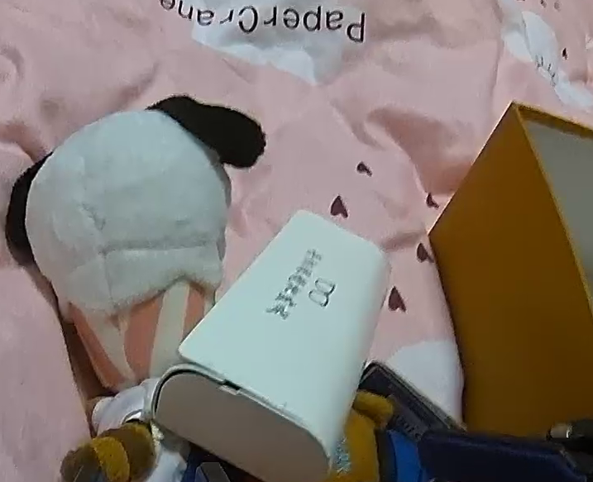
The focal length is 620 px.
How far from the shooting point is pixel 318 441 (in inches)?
6.98

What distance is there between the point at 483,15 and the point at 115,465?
52.0 centimetres

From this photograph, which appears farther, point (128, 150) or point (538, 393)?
point (538, 393)

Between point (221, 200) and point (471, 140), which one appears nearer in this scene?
point (221, 200)

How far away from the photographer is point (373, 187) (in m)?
0.39

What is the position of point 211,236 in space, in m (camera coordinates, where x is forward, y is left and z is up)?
(0.236, 0.032, 0.002)

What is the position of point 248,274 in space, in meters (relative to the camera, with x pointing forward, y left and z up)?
(0.240, 0.019, -0.013)

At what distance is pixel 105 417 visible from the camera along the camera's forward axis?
203 millimetres

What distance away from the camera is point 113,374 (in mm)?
224

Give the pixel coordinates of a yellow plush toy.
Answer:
(355,441)

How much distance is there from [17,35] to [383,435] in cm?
27.0

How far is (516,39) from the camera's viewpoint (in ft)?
1.94

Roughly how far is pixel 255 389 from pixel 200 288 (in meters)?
0.06

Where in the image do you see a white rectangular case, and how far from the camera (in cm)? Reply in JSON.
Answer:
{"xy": [277, 354], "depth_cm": 20.1}

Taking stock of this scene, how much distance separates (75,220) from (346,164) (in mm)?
223

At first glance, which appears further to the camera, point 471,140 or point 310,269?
point 471,140

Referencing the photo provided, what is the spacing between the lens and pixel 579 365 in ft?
0.73

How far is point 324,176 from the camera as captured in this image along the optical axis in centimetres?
37.6

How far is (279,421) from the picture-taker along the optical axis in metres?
0.18
